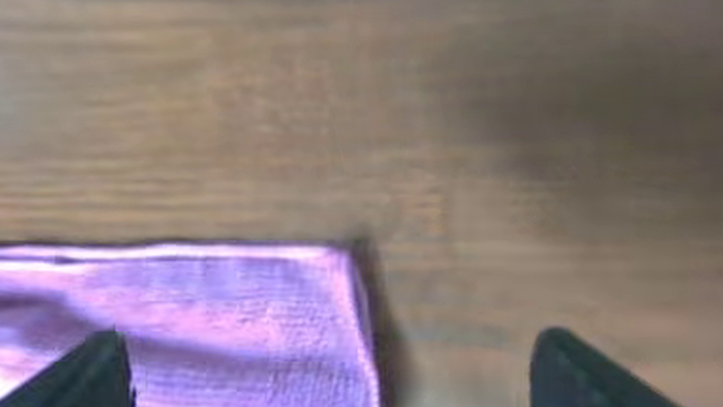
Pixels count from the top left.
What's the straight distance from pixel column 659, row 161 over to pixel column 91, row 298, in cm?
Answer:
23.1
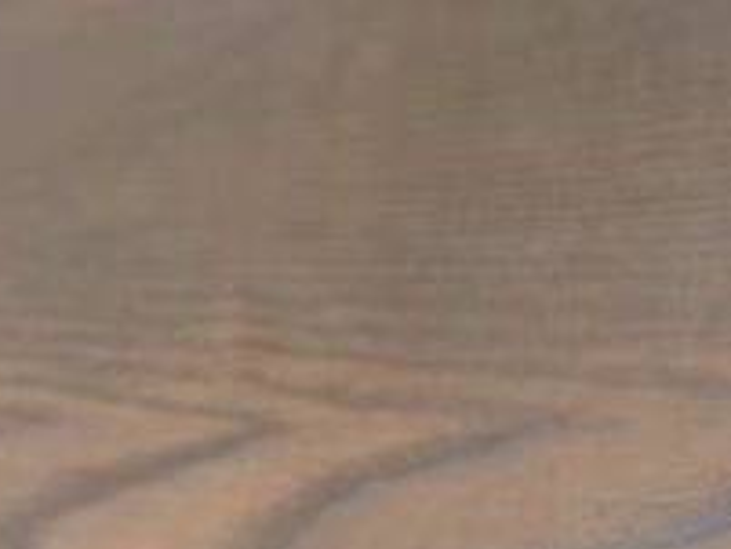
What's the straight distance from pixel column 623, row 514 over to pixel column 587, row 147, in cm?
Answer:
10.5
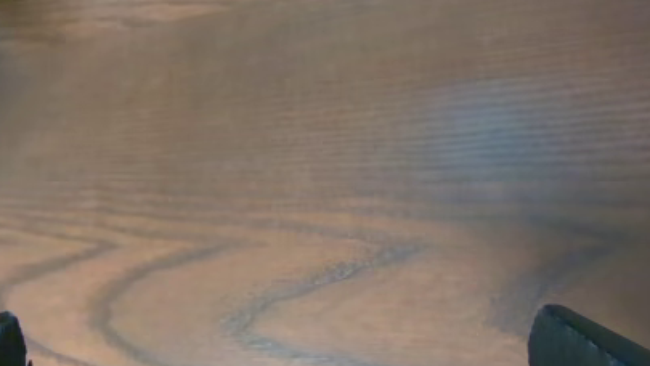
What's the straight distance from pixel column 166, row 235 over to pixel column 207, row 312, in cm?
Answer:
5.8
